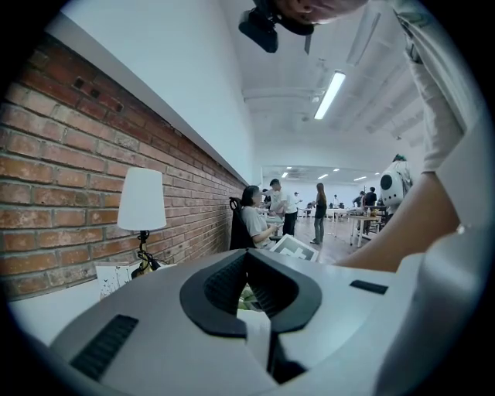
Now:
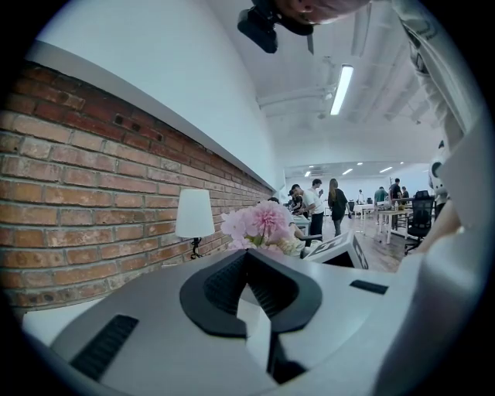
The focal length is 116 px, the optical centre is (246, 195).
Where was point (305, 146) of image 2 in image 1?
[285, 147]
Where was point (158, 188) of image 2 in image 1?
[107, 166]
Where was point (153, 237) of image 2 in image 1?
[97, 227]
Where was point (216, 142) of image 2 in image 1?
[185, 121]
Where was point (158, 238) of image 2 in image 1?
[102, 228]
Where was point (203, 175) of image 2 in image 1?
[166, 158]
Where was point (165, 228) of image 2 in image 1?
[112, 217]
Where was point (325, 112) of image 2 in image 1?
[309, 115]
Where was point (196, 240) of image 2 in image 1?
[143, 233]
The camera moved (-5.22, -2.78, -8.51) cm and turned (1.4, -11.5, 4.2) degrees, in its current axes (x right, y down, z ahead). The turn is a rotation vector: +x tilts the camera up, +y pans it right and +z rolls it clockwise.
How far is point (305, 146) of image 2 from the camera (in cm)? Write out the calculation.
Same point in image 1: (285, 147)
Lens distortion: too large to triangulate
Depth ≈ 285.9 cm
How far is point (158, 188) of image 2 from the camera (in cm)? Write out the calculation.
Same point in image 1: (107, 166)
Lens distortion: too large to triangulate
Depth ≈ 42.3 cm
